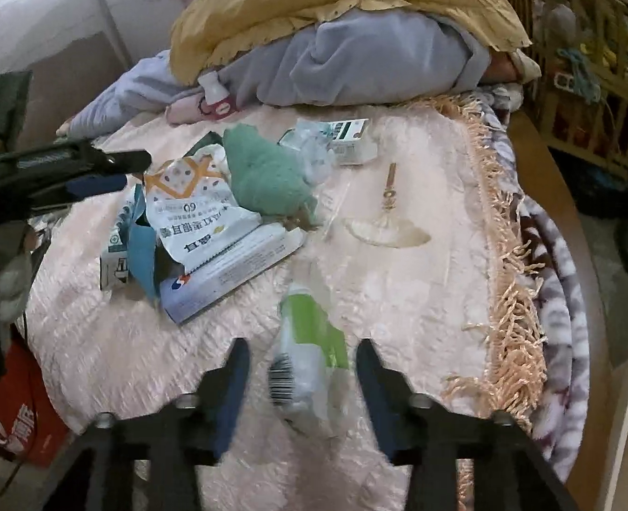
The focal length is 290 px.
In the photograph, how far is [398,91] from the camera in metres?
0.31

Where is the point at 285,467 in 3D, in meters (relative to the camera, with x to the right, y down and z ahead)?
(-0.013, 0.107, 0.116)

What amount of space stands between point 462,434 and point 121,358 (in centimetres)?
23.9

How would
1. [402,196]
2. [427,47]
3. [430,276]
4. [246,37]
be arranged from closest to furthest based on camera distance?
[430,276] < [402,196] < [427,47] < [246,37]

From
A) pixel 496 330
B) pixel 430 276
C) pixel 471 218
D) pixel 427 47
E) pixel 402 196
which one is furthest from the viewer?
pixel 427 47

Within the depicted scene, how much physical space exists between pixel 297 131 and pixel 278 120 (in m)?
0.17

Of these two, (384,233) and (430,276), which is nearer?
(430,276)

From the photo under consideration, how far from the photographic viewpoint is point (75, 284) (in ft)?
0.90

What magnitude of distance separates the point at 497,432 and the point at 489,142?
27.5cm

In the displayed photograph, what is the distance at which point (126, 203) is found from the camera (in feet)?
0.90

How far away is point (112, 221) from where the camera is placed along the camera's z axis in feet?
1.11

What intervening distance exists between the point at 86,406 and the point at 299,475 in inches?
7.60

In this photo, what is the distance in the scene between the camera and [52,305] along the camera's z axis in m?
0.26

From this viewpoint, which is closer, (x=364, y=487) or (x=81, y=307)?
(x=364, y=487)

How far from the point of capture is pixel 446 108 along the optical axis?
0.29 metres

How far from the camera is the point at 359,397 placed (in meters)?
0.14

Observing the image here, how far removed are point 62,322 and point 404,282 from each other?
364 mm

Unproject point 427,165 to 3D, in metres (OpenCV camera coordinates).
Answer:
(0.107, -0.086, 0.247)

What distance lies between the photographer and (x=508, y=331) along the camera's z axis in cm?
12.9

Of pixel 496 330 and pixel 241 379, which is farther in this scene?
pixel 496 330

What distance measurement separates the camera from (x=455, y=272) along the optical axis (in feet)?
0.56

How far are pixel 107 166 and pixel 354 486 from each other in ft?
0.80

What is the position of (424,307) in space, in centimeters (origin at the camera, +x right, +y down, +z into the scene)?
(6.6, 3.0, 16.0)
